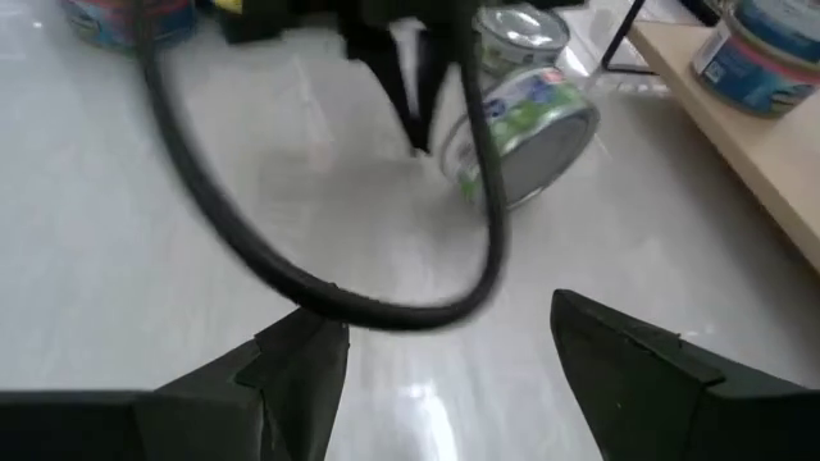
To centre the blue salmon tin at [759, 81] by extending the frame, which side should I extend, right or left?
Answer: right
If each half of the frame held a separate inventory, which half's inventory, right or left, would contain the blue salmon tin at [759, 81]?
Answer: right
